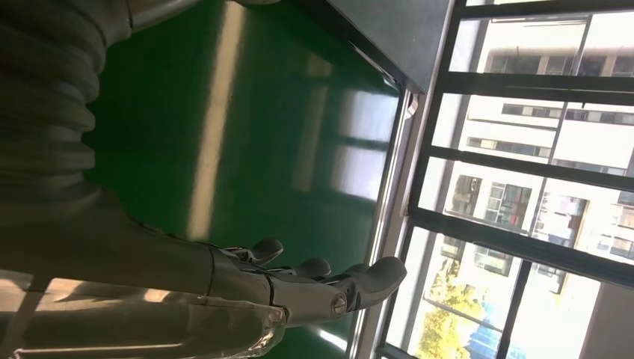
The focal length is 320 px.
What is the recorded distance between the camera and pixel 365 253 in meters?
0.732

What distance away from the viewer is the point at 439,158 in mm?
2419

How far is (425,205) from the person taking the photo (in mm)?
2451

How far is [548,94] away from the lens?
2.027 meters

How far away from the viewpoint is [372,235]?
29.07 inches

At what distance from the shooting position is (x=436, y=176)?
2.433 metres
